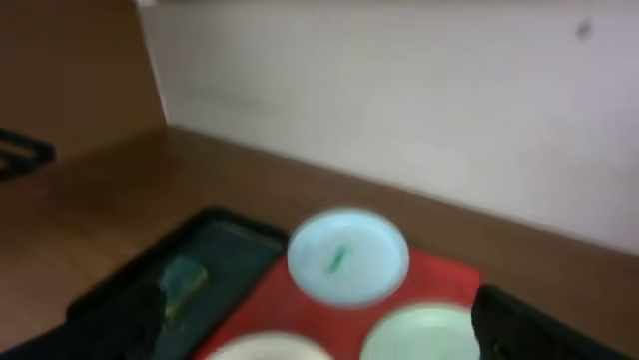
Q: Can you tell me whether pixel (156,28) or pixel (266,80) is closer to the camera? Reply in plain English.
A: Of the two, pixel (156,28) and pixel (266,80), the one nearest the camera is pixel (266,80).
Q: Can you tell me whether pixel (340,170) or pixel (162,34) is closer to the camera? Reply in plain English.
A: Of the two, pixel (340,170) and pixel (162,34), the one nearest the camera is pixel (340,170).
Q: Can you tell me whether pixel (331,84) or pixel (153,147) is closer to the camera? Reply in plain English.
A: Of the two, pixel (331,84) and pixel (153,147), the one nearest the camera is pixel (331,84).
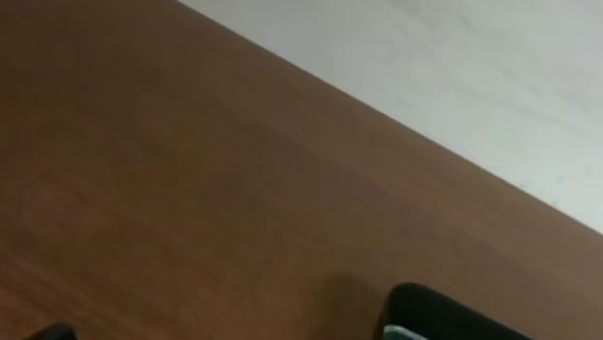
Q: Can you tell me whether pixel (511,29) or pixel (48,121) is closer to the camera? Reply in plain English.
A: Of the two, pixel (511,29) and pixel (48,121), the one nearest the camera is pixel (48,121).
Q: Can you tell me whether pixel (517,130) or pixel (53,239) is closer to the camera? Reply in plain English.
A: Of the two, pixel (517,130) and pixel (53,239), the one nearest the camera is pixel (53,239).
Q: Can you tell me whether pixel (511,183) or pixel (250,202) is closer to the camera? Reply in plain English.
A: Of the two, pixel (511,183) and pixel (250,202), the one nearest the camera is pixel (250,202).
